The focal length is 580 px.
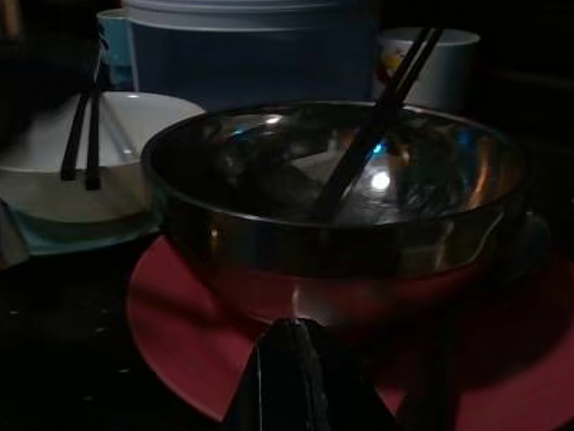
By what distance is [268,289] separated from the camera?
21.0 cm

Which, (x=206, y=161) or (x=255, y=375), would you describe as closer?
(x=255, y=375)

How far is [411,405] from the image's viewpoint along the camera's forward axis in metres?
0.21

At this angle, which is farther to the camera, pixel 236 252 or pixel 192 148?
pixel 192 148

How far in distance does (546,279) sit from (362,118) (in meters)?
0.12

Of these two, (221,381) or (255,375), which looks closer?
(255,375)

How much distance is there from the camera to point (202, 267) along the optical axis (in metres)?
0.22

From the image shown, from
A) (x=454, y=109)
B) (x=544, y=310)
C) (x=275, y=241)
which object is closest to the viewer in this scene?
(x=275, y=241)

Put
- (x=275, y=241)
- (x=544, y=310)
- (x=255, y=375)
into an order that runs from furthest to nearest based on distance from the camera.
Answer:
1. (x=544, y=310)
2. (x=275, y=241)
3. (x=255, y=375)

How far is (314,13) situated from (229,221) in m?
0.29

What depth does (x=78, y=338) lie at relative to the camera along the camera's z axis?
0.26 meters

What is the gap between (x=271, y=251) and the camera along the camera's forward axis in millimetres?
198

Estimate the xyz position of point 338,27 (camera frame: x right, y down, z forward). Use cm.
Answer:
(4.1, -14.9, 46.9)

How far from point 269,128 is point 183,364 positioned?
5.39 inches

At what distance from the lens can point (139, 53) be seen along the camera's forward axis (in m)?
0.50

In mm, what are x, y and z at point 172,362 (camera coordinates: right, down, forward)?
(-46, 59, 223)

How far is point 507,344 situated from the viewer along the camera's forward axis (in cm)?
24.6

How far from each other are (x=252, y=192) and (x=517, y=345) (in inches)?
5.53

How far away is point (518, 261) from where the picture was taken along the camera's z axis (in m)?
0.28

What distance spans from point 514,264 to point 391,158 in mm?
79

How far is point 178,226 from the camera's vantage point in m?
0.22

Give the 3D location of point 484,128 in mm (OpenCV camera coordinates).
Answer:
(91, -40, 272)

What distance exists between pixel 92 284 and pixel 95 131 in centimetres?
9.2
